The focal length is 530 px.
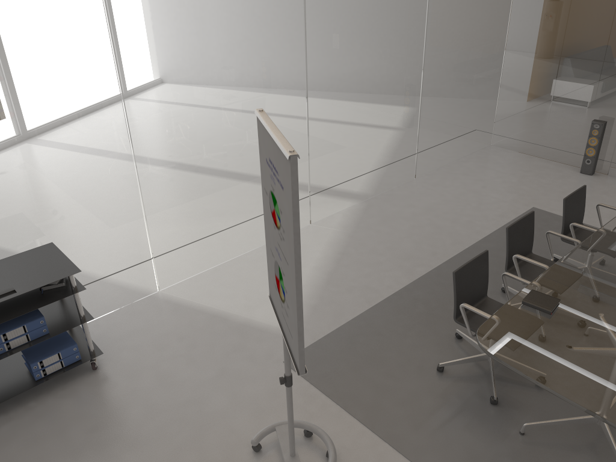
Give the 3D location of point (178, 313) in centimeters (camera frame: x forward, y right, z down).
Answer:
(459, -112, 71)

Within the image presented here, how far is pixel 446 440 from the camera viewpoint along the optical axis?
132 inches

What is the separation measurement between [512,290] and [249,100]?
2.87 meters

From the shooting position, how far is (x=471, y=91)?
7.28 m

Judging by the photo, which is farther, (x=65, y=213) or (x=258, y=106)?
(x=258, y=106)

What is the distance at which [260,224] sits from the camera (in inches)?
215

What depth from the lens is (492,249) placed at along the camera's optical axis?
5.39 metres

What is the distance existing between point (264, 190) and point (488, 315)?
1.74 metres

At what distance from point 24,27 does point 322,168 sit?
124 inches

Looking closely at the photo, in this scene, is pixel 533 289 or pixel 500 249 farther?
pixel 500 249

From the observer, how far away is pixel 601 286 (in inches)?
139

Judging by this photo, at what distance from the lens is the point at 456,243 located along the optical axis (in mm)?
5533

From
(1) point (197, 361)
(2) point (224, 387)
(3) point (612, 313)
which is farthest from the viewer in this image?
(1) point (197, 361)

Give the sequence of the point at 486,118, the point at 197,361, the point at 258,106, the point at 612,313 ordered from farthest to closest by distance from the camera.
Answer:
the point at 486,118 > the point at 258,106 > the point at 197,361 > the point at 612,313

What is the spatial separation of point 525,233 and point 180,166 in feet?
9.62

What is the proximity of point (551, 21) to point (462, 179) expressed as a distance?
2321mm

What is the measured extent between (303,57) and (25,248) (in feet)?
9.70

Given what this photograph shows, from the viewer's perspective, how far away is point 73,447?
3.38 meters

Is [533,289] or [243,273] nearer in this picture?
[533,289]

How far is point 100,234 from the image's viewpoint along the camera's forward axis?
14.1 feet

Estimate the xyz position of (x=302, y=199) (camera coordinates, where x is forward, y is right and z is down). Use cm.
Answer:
(576, -6, -34)

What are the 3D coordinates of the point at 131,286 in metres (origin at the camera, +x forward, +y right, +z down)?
(4.67, -1.55, 0.48)

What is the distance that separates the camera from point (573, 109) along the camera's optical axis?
23.2ft
